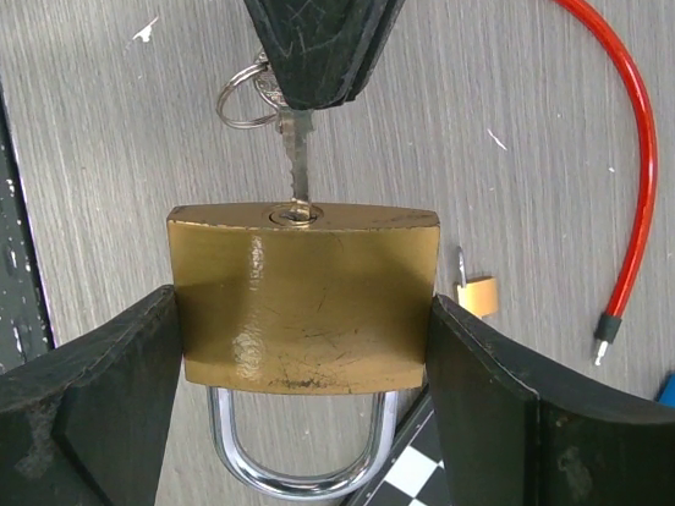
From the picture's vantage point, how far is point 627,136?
1.619ft

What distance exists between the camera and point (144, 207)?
383mm

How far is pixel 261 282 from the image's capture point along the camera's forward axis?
0.429 feet

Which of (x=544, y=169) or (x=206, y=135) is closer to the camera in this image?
(x=206, y=135)

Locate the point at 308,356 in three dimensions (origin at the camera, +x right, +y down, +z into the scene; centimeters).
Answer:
(-0.8, 2.7, 13.7)

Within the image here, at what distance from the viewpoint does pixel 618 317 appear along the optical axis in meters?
0.51

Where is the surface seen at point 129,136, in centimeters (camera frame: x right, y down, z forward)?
(-15.1, -8.4, 37.3)

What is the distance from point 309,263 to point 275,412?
0.34 m

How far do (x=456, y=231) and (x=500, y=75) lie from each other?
0.14 m

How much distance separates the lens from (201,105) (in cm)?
38.3

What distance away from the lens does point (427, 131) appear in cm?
43.7

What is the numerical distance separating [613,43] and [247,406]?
442 millimetres

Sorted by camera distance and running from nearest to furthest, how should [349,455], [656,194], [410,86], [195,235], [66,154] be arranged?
[195,235] < [66,154] < [410,86] < [349,455] < [656,194]

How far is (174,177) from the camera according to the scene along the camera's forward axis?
1.267 feet

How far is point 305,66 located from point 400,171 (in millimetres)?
334

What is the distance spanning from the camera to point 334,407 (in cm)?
45.2

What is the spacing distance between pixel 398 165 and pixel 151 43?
21.0 cm

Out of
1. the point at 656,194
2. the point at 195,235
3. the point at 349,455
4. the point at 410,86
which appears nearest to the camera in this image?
the point at 195,235

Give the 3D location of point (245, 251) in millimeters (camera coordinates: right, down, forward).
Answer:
(-23, -1, 129)

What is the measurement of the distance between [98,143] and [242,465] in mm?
286

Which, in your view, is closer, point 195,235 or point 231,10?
point 195,235

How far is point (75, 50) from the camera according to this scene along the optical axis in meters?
0.35

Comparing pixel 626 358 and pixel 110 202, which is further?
pixel 626 358
